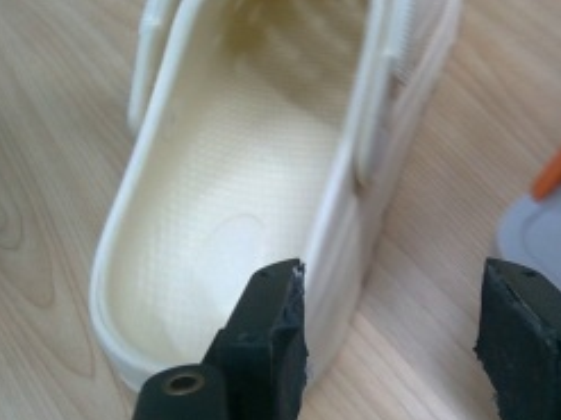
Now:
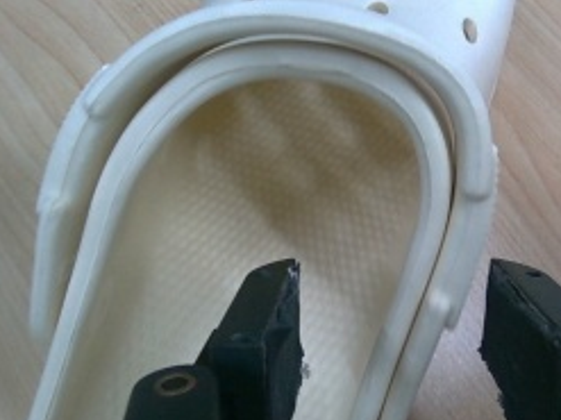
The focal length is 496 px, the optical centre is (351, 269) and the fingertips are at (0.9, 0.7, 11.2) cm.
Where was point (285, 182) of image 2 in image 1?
[299, 77]
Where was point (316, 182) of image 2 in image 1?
[321, 75]
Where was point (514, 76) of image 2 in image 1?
[476, 17]
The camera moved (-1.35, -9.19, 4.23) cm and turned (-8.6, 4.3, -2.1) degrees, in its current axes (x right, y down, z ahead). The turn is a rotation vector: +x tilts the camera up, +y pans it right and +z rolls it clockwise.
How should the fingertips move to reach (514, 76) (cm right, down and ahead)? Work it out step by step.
In image 1: (476, 17)
Lens distortion: small
Corrected for the turn = (476, 17) rotated by (8.6, -4.3, 2.1) degrees = (458, -75)
Shift in y = -75 - 76 = -151 px
Pixels from centre = -75 - 269 = -344 px
Depth = (focal length * move down - pixels from centre * move ahead) / shift = (496 * (-9.19) - (-344) * 4.23) / (-151) = (-4558.24 - (-1455.12)) / (-151) = -3103.12 / (-151) = 20.6 cm
Right of the camera = (x - centre x) * depth / focal length = (514 - 351) * 20.6 / 496 = 6.8 cm
Down from the camera = (y - centre y) * depth / focal length = (76 - 269) * 20.6 / 496 = -8.0 cm
From the fingertips = (right, down, depth) - fingertips = (6.8, -8.0, 20.6) - (0.9, 0.7, 11.2) = (5.9, -8.7, 9.4) cm
If I closed now, would that point be between the fingertips? no
